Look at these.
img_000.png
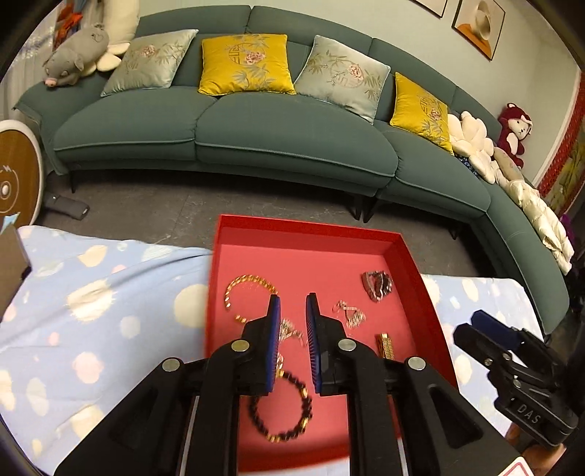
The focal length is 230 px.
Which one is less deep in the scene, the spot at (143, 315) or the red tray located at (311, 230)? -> The spot at (143, 315).
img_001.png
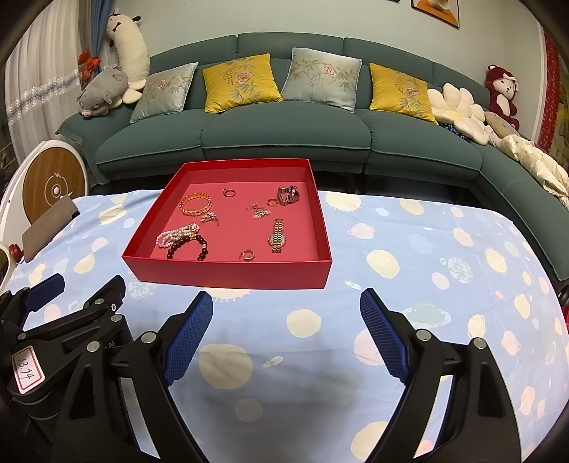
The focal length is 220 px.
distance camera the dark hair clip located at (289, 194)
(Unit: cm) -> About 35.7 cm.
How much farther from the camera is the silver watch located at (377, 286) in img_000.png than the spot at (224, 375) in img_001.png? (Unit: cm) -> 10.6 cm.
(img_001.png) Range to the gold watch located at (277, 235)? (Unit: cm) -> About 29.0 cm.
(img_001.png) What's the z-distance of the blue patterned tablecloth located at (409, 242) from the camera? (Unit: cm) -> About 29.2 cm.
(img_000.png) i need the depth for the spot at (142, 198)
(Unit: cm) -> About 79.8 cm.
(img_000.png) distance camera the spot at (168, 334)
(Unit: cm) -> About 18.3 cm.
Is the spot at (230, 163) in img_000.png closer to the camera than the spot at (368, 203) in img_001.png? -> No.
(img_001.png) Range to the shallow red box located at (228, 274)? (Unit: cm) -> About 21.8 cm.
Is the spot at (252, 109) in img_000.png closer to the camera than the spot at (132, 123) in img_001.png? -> Yes.
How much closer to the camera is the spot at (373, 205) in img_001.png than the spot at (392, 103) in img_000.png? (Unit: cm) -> 60.8 cm.
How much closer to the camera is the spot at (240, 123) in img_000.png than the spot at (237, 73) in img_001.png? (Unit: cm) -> 35.8 cm.
